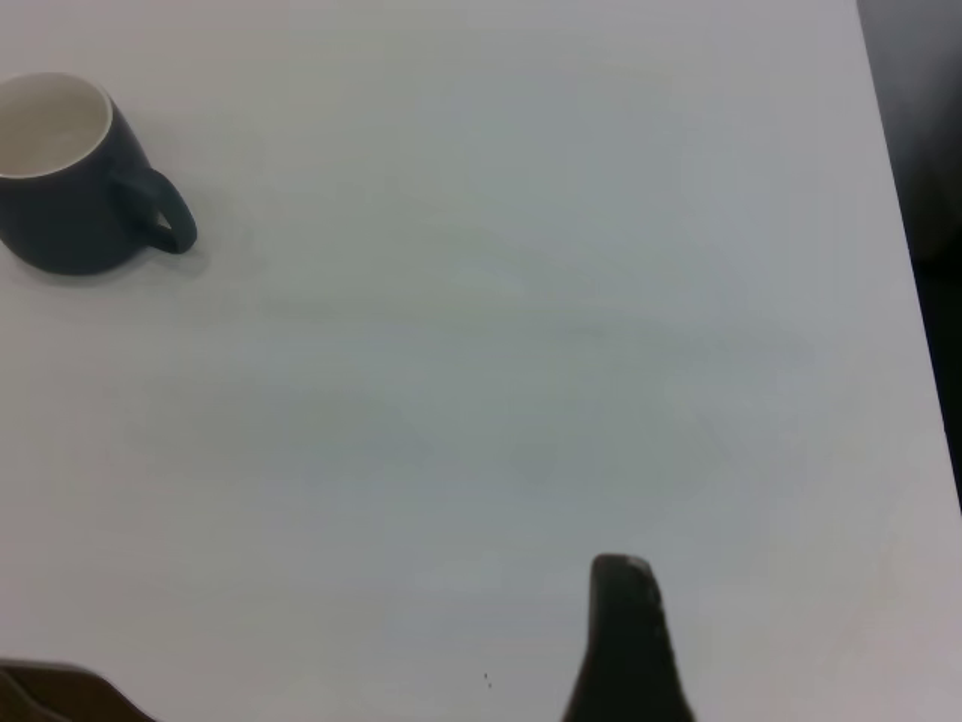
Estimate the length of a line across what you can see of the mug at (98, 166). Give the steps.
Physical size ≈ 11.0 cm
Endpoints: (98, 86), (98, 271)
Apparent size = 271 - 86 = 185 px
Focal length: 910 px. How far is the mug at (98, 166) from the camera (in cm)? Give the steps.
Depth = focal length × physical size / apparent size = 910 × 11.0 / 185 = 54.1 cm
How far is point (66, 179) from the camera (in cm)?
48.8
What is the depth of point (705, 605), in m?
0.468
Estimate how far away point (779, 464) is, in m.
0.507
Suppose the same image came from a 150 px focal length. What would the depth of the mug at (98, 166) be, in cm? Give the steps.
Depth = focal length × physical size / apparent size = 150 × 11.0 / 185 = 8.9 cm
